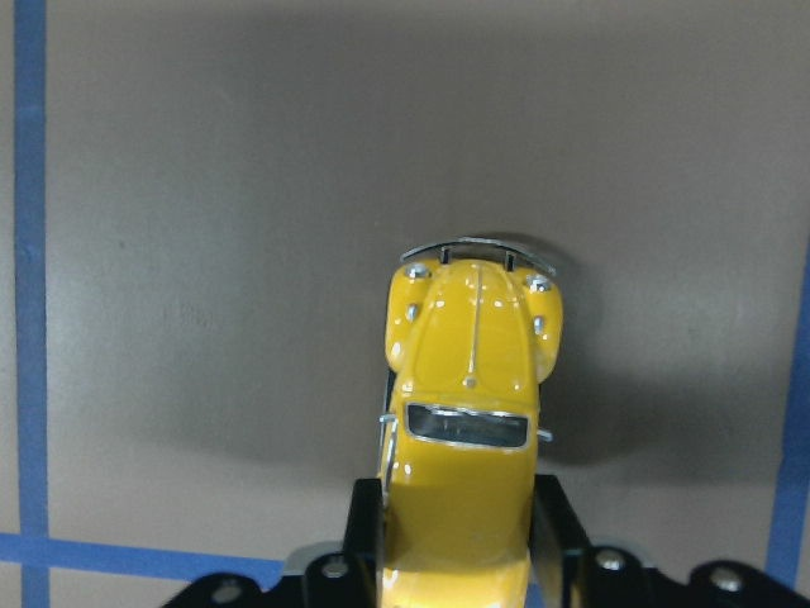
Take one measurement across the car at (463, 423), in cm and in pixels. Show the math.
Physical size ≈ 4.1 cm
Edge pixels: (381, 420), (538, 427)
Size in pixels = √((538 - 381)² + (427 - 420)²) = 157 px
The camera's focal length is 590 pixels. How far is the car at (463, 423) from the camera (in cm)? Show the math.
Depth = focal length · physical size / size in pixels = 590 · 4.1 / 157 = 15.4 cm
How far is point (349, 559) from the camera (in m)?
0.12
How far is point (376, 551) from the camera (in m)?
0.12
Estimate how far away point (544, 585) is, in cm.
14.1
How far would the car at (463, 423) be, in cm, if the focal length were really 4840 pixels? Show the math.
Depth = focal length · physical size / size in pixels = 4840 · 4.1 / 157 = 126.4 cm
